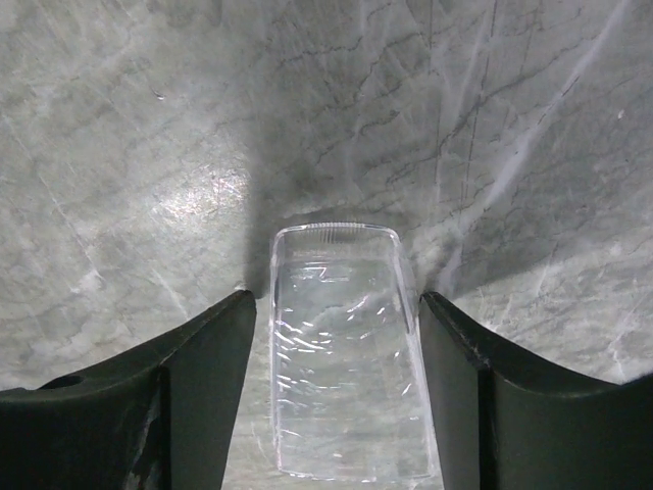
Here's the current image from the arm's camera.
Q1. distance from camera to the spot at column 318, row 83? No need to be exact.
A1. 4 in, roughly.

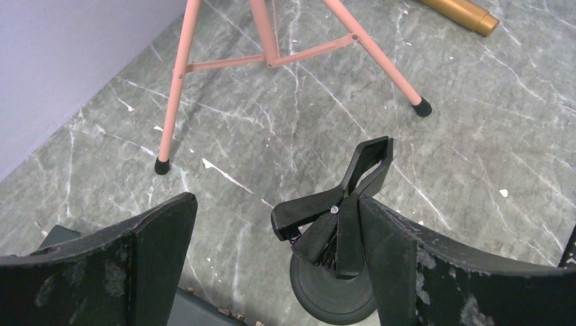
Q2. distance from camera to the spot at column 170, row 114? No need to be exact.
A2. 15 in, roughly.

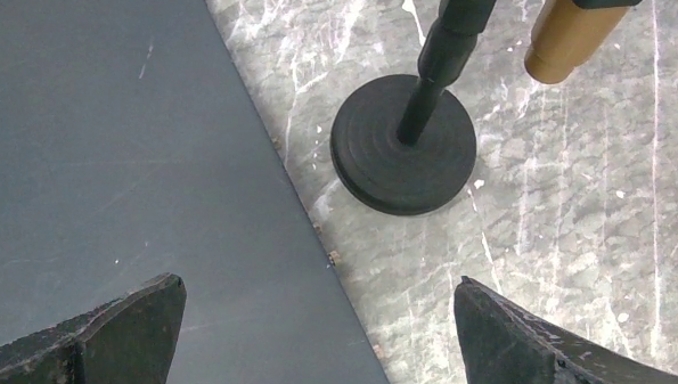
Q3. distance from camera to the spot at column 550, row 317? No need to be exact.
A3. 14 in, roughly.

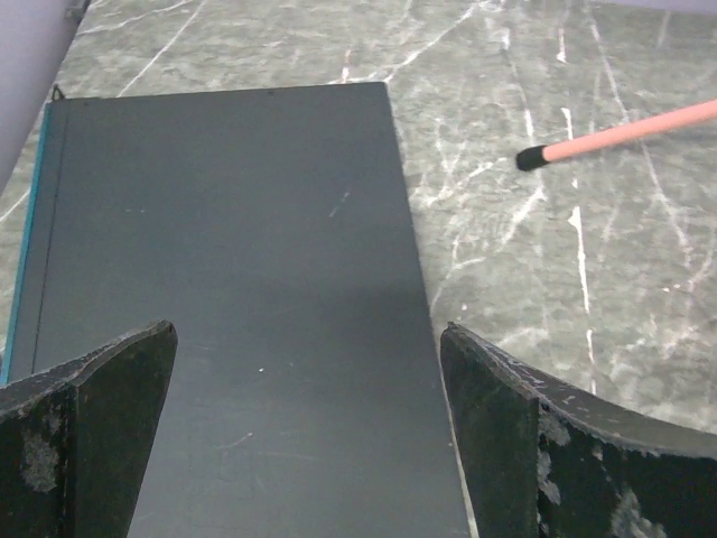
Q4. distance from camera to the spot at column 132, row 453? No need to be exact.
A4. 4 in, roughly.

